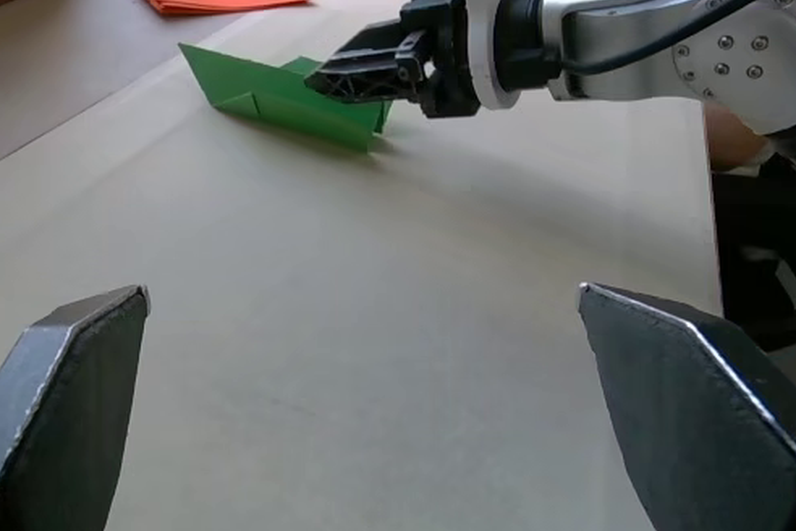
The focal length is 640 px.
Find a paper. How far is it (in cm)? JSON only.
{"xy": [248, 89], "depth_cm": 40.4}
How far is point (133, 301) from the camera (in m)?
0.097
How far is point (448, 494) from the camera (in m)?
0.228
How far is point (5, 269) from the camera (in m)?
0.291
